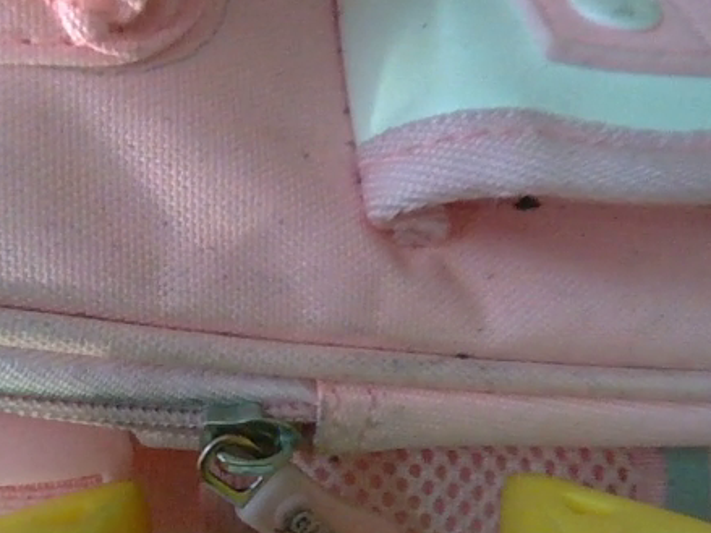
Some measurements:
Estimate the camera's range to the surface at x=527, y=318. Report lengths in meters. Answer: It's roughly 0.100 m from the lens.
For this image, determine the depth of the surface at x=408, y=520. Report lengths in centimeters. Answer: Approximately 10.2 cm.
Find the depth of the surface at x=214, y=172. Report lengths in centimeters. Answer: The camera is 8.8 cm from the surface at x=214, y=172.
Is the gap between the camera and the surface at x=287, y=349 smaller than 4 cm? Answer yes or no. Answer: No.
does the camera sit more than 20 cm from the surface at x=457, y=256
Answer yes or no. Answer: No.
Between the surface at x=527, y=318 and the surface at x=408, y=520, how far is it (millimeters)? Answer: Around 37 mm, point to point.
